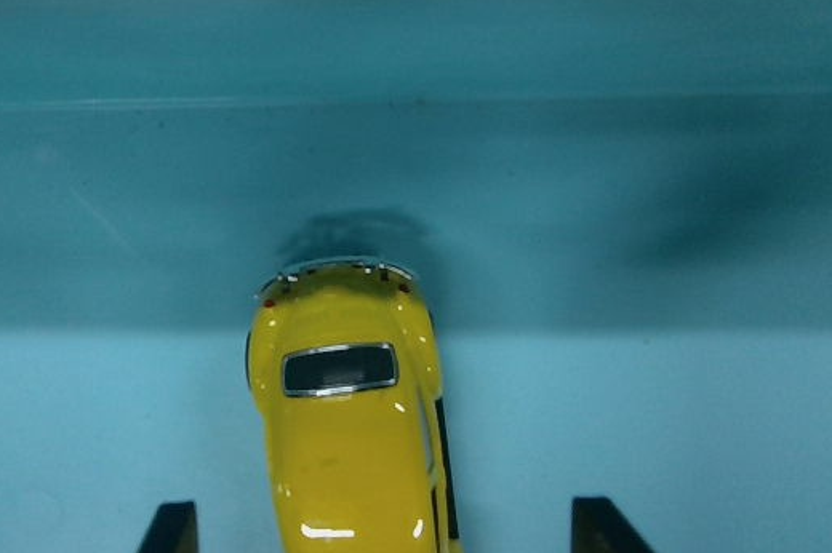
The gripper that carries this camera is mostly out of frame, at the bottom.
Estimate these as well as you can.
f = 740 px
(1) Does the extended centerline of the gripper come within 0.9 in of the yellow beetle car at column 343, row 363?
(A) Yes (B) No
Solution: B
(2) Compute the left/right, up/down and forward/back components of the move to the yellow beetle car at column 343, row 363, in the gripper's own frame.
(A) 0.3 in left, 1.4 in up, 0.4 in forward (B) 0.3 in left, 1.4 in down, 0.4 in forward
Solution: A
